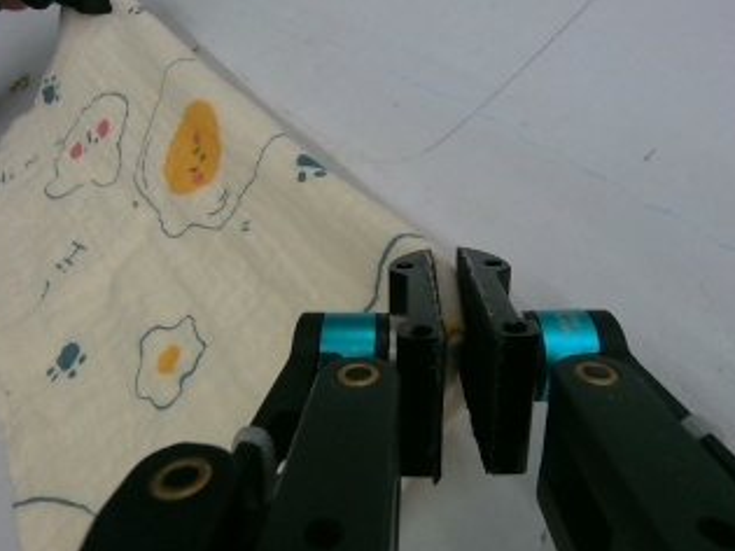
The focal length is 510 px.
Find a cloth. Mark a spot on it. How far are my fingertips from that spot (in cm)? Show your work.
Where the fingertips would meet: at (431, 304), depth ≈ 11.2 cm
Cloth: at (157, 229), depth ≈ 19.9 cm
Forward = object depth − fingertip depth = 19.9 − 11.2 = 8.7 cm
Right of the fingertips ≈ -10.1 cm
Down from the fingertips ≈ -2.4 cm
Straight-line distance = √(forward² + right² + down²) = √(8.7² + (-10.1)² + (-2.4)²) = 13.5 cm
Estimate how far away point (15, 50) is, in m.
0.36
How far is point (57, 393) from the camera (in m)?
0.18
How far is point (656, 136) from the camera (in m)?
0.14
